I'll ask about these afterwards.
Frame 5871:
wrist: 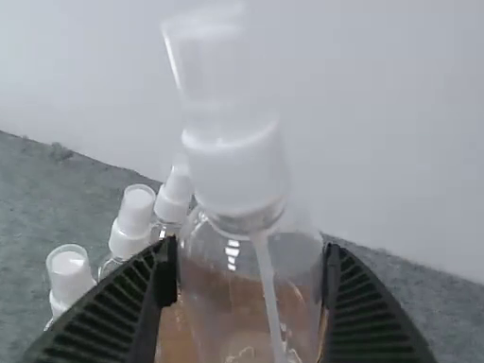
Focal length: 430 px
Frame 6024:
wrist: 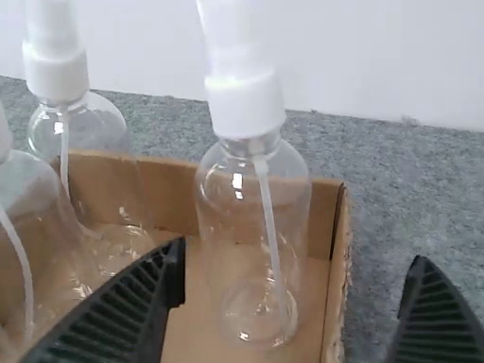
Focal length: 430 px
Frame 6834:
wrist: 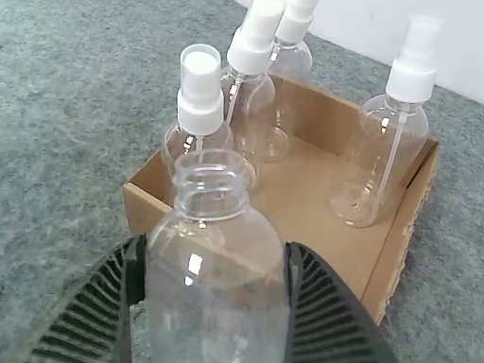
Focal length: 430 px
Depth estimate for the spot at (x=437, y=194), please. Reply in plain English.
Its depth is about 34.5 centimeters.
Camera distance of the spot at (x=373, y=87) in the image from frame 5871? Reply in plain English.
The camera is 42.8 centimeters from the spot at (x=373, y=87) in the image from frame 5871.
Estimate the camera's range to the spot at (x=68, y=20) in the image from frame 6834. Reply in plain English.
I'd estimate 40.4 centimeters.
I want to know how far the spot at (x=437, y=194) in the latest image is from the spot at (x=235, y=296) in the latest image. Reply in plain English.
Around 27.0 centimeters, point to point.
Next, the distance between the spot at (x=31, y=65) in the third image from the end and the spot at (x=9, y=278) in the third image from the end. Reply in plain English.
About 32.3 centimeters, straight-line.
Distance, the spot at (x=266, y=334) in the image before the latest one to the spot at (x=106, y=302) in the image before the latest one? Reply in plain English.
16.5 centimeters or so.
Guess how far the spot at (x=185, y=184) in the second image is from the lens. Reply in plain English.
27.8 centimeters.
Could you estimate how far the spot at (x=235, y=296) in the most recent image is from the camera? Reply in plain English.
That's 12.6 centimeters.
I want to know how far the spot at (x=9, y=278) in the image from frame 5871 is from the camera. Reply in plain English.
Maybe 35.6 centimeters.
